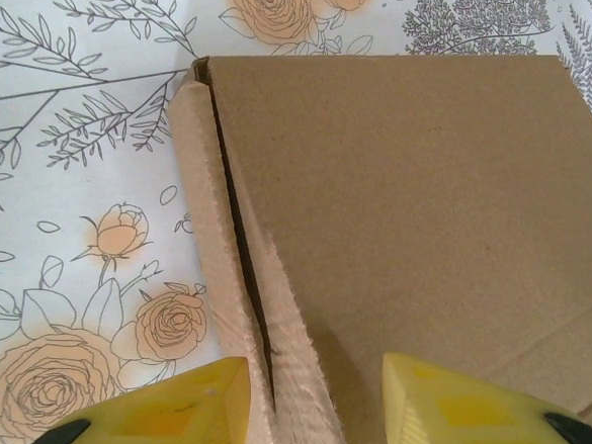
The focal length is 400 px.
Question: Who is nearer to the camera, pixel column 50, row 50 or pixel column 210, row 53?
Answer: Pixel column 50, row 50, it seems.

Question: Can you tell how far pixel column 46, row 246 is from the camera (millimeters)?
Answer: 130 millimeters from the camera.

Question: Give me the depth of pixel column 11, row 246. Report lengths in millimeters.
Answer: Roughly 125 millimeters from the viewpoint.

